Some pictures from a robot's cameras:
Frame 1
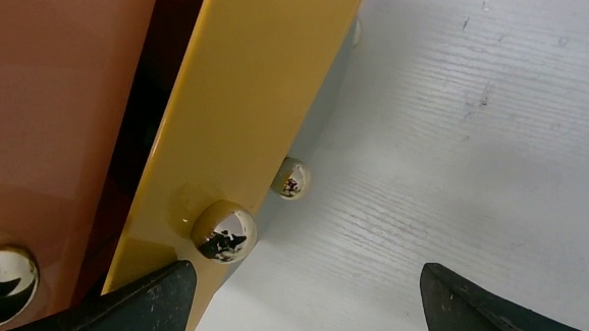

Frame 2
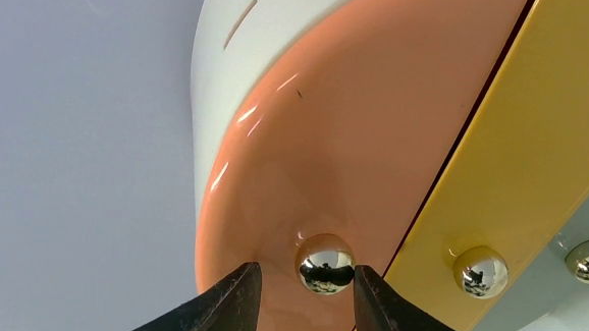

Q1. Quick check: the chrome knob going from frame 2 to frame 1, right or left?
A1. Left.

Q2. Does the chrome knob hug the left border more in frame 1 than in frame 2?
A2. Yes.

